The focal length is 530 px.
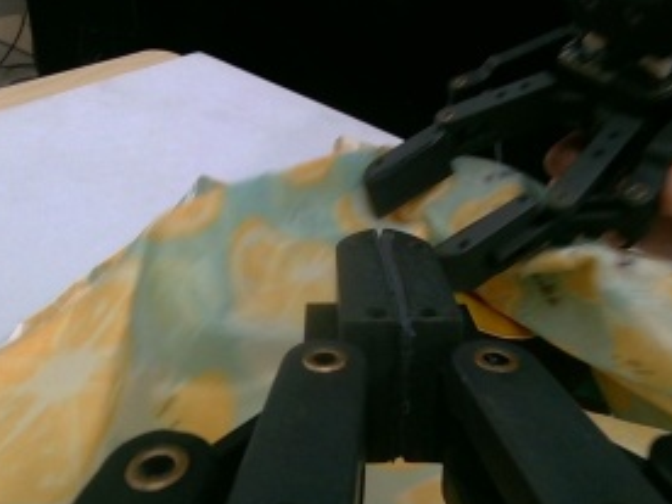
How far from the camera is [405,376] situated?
7.9 centimetres

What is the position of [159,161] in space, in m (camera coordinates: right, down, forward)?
(-0.123, -0.063, 0.365)

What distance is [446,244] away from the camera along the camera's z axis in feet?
0.583

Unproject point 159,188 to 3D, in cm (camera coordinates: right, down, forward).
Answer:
(-11.5, -4.1, 34.1)

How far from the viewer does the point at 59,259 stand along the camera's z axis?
276 millimetres

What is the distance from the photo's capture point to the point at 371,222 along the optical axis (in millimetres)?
214

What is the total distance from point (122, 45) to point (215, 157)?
1183 mm

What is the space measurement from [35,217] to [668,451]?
1.038ft

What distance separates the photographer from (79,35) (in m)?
1.272

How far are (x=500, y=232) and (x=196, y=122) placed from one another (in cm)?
31.0

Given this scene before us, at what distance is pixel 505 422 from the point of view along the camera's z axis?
59 millimetres

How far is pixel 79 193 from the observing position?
320 millimetres

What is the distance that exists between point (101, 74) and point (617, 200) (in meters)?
0.444

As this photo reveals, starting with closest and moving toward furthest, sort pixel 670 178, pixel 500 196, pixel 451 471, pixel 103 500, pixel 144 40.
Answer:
pixel 103 500, pixel 451 471, pixel 670 178, pixel 500 196, pixel 144 40

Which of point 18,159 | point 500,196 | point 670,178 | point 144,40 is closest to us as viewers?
point 670,178

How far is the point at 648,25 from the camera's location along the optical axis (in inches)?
6.81

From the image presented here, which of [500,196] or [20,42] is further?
[20,42]

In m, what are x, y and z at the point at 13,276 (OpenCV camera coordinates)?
(-0.161, 0.012, 0.261)

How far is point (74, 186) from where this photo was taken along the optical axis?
1.057ft

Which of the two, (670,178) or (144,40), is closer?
(670,178)

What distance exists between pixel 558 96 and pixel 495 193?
0.045 m

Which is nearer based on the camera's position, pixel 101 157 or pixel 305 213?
pixel 305 213

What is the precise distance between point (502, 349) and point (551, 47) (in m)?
0.188
